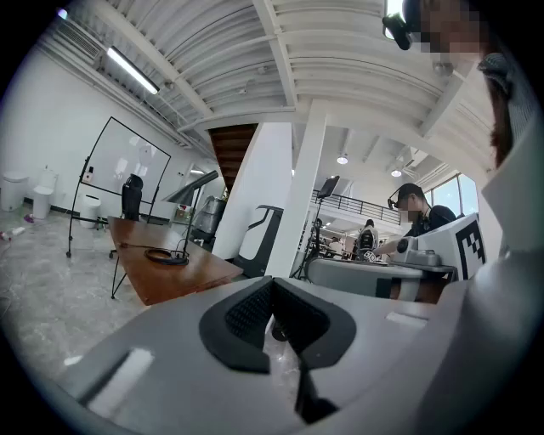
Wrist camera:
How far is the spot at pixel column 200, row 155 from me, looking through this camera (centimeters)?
385

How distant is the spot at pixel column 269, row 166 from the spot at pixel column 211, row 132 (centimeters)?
163

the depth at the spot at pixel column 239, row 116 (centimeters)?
184

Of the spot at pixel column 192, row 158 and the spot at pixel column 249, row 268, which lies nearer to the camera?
spot at pixel column 249, row 268

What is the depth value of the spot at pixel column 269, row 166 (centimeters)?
250

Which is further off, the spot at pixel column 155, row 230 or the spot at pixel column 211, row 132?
spot at pixel column 211, row 132

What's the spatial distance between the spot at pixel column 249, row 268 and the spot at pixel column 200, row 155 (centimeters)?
416

